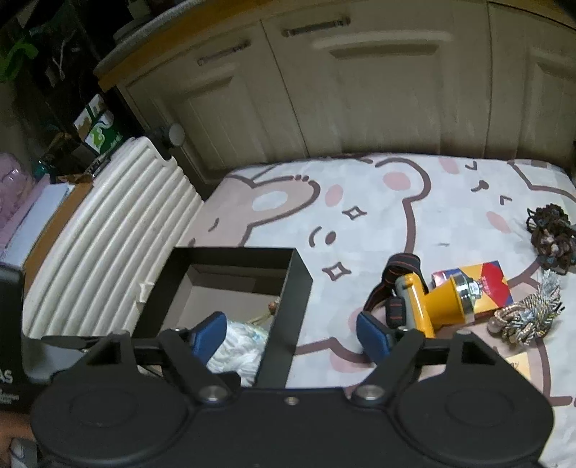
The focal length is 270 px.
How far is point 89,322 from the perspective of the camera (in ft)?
1.022

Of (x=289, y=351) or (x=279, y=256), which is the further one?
(x=279, y=256)

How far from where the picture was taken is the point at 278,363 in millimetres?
250

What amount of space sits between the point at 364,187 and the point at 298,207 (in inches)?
4.37

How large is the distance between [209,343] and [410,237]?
0.297 metres

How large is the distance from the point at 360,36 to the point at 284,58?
0.423 ft

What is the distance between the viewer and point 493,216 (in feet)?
1.005

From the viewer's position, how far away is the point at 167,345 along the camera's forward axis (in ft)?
0.248

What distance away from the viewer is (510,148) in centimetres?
34.4

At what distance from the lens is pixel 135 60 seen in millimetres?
355

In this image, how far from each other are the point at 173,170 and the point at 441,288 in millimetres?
481

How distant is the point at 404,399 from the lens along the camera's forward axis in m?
0.051

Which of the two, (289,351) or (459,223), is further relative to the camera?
(459,223)

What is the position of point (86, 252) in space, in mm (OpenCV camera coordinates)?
(-307, 2, 313)

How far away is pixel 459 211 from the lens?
0.329 meters

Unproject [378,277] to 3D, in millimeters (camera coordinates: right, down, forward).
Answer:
(102, 32, 311)

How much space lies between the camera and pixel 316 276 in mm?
340

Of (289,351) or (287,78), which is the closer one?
(289,351)

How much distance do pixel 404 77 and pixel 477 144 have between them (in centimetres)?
18.1

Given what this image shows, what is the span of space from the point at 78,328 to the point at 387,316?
417 millimetres

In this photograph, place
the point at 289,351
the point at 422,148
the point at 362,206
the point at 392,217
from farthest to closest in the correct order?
1. the point at 422,148
2. the point at 362,206
3. the point at 392,217
4. the point at 289,351

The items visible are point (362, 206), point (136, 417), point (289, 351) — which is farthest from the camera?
point (362, 206)

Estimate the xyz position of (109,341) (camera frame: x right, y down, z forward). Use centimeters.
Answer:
(-6.2, 3.1, 7.1)
